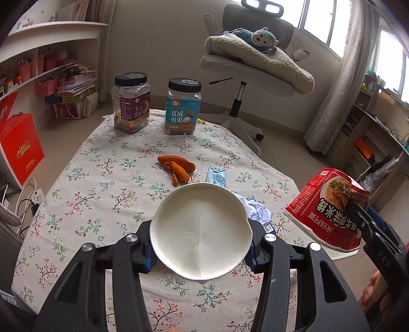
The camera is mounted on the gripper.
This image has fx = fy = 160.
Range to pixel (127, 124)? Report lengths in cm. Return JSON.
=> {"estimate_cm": 40.3}
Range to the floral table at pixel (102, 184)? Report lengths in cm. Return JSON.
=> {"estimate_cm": 27.8}
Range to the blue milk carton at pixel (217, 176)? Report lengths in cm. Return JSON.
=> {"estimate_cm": 28.6}
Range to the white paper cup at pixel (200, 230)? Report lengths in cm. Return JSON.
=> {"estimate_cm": 7.9}
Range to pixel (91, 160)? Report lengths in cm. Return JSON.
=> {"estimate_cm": 31.3}
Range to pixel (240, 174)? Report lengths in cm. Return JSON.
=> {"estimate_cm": 39.3}
